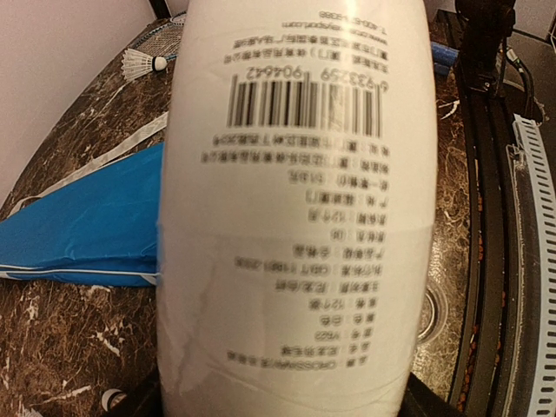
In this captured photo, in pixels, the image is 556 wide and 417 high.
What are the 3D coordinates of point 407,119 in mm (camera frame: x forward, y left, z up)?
(53, -27, 18)

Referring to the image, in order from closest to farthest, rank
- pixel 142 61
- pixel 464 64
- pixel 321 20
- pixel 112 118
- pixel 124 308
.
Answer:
1. pixel 321 20
2. pixel 124 308
3. pixel 464 64
4. pixel 112 118
5. pixel 142 61

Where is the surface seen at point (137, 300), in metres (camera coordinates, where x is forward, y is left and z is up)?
(0.273, 0.135, -0.092)

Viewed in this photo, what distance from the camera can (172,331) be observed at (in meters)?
0.057

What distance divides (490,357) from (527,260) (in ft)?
0.347

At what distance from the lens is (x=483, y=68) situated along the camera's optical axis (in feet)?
1.139

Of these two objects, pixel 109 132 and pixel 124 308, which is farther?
pixel 109 132

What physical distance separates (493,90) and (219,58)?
45.5 centimetres

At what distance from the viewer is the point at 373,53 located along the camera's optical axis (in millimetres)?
50

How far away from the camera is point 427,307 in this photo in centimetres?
22.4

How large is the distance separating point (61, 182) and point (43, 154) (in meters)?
0.131

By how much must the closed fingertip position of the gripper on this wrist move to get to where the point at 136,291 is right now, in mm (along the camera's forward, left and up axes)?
(185, 140, -30)

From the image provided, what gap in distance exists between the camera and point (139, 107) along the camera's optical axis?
43.7cm

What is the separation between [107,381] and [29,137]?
2.038 feet

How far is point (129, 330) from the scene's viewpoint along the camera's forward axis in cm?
25.8

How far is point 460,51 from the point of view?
14.45 inches

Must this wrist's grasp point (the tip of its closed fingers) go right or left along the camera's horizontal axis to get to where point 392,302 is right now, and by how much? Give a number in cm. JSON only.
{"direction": "right", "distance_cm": 2.1}

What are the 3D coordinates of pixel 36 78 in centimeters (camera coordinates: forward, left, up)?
(43.6, 47.6, 26.6)

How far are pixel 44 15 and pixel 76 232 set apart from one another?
1.663 ft

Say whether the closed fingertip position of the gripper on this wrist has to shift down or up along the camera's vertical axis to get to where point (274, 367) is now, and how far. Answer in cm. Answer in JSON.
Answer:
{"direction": "up", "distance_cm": 2.6}

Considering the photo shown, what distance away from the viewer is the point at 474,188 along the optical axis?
0.891ft

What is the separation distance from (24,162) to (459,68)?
811 mm

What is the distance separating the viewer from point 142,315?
264 millimetres

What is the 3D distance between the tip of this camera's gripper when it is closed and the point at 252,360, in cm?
5.2

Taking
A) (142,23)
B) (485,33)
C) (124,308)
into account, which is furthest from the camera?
(142,23)

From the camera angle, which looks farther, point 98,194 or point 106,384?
point 98,194

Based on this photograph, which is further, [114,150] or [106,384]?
[114,150]
